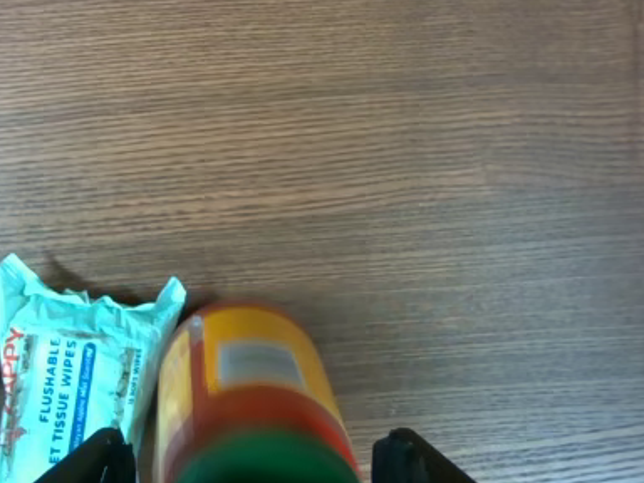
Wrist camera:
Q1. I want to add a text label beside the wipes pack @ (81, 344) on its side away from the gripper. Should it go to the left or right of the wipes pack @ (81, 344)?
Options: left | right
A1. left

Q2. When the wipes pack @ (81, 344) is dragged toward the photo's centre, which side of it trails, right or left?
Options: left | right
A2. left

